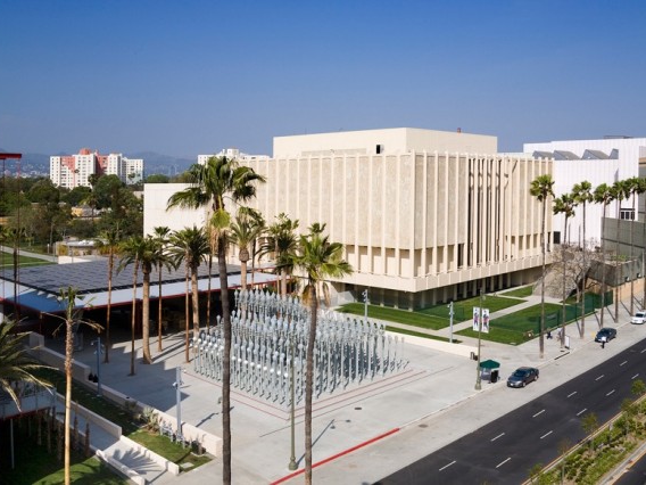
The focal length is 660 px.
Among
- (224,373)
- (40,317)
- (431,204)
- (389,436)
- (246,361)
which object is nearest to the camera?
(224,373)

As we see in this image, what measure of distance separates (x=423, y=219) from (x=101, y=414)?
40.6 meters

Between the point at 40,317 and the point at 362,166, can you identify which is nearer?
the point at 40,317

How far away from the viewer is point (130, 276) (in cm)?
6735

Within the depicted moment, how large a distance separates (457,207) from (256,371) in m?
38.5

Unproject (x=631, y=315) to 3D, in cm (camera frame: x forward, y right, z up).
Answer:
(7024, 3364, -799)

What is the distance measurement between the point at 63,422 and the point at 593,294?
6139cm

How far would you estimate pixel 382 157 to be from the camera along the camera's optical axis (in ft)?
234

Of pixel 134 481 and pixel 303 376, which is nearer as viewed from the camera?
pixel 134 481

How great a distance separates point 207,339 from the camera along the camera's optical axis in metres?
48.9

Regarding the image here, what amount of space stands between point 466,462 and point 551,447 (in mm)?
5163

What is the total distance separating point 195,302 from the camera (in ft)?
172

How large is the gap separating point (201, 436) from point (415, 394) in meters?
15.8

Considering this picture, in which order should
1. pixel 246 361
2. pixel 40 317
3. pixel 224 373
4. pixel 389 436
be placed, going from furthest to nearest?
pixel 40 317 > pixel 246 361 > pixel 389 436 > pixel 224 373

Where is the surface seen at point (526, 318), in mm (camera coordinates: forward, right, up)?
(66811, 20918, -7788)

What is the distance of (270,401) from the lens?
4290cm

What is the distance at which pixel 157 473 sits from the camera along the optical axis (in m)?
32.2

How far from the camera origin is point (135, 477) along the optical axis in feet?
100

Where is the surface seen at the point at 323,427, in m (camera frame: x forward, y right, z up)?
(38.49, 0.04, -10.85)

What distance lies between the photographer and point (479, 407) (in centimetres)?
4192

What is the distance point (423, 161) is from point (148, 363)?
3531cm

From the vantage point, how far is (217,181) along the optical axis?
25.5 meters

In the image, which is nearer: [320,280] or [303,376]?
[320,280]
